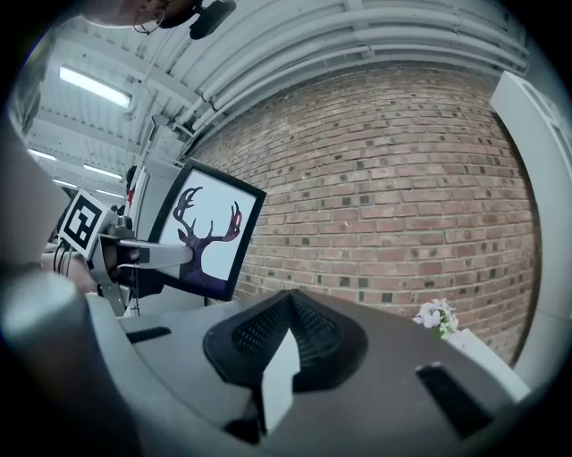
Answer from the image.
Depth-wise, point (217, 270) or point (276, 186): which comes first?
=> I'd say point (217, 270).
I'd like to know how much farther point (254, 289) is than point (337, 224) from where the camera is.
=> The gap is 16.5 cm.
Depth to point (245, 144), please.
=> About 103.5 cm.
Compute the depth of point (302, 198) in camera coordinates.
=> Looks like 68.7 cm.
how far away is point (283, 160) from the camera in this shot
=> Maybe 78.9 cm.
